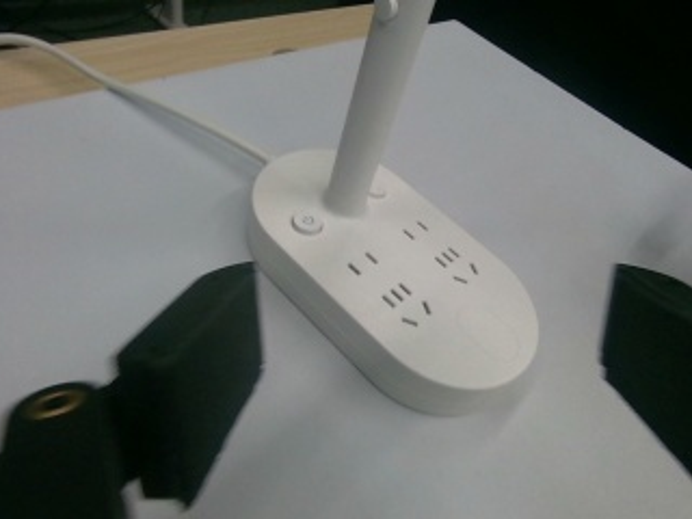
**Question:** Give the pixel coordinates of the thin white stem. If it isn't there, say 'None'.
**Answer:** 375,98

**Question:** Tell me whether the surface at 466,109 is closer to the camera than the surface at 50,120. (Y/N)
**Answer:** N

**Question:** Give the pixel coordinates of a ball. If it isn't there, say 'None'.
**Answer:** None

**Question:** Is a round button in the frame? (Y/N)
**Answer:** Y

